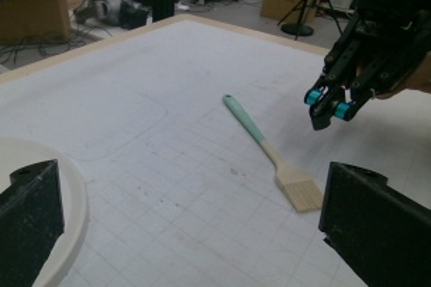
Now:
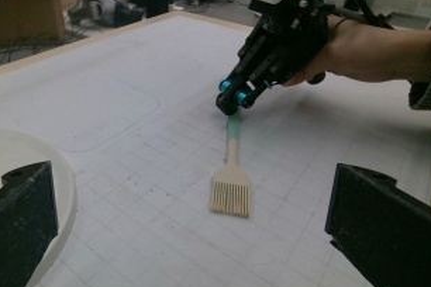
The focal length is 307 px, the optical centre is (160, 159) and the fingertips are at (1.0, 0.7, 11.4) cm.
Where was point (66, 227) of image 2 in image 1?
[80, 236]
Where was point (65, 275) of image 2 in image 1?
[79, 284]
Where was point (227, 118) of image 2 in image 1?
[234, 127]
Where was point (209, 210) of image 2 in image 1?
[217, 221]
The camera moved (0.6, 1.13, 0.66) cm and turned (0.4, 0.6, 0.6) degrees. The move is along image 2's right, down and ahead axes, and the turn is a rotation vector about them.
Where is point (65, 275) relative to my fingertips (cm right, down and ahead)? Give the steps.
In image 1: (79, 284)
Lens distortion: small
With the camera's turn undone = (79, 284) rotated by (-0.4, -0.6, -0.6) degrees = (77, 288)
Parallax in y = 288 − 275 = 13 px
Pixels from centre = 288 − 159 = 129 px
Depth = (focal length × move down − pixels from centre × move ahead) / parallax = (307 × 1.13 − 129 × 0.66) / 13 = (346.91 − 85.14) / 13 = 261.77 / 13 = 20.1 cm
Right of the camera = (x − centre x) × depth / focal length = (65 − 160) × 20.1 / 307 = -6.2 cm
Down from the camera = (y − centre y) × depth / focal length = (275 − 159) × 20.1 / 307 = 7.6 cm
Offset = (right, down, depth) − fingertips = (-6.2, 7.6, 20.1) − (1.0, 0.7, 11.4) = (-7.2, 6.9, 8.7) cm
Between the fingers? no
